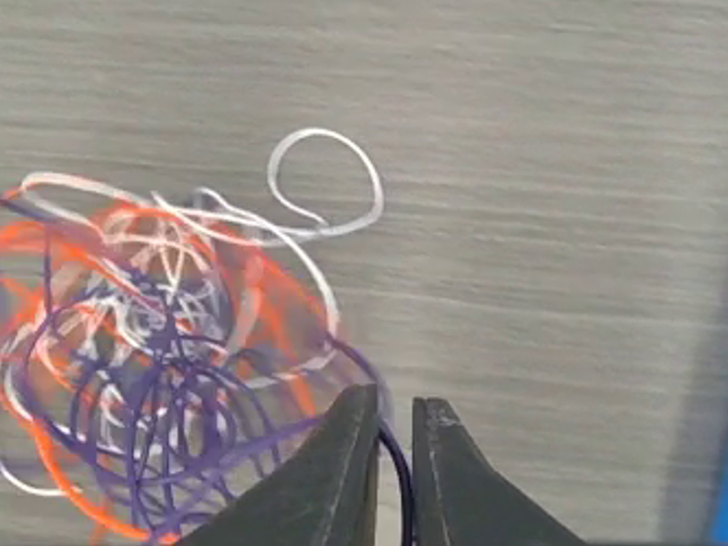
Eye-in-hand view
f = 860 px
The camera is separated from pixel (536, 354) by 38 centimetres.
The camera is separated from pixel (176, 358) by 39 centimetres.
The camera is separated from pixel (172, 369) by 39 centimetres.
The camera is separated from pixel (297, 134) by 42 centimetres.
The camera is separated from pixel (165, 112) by 42 centimetres.
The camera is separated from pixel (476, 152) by 40 centimetres.
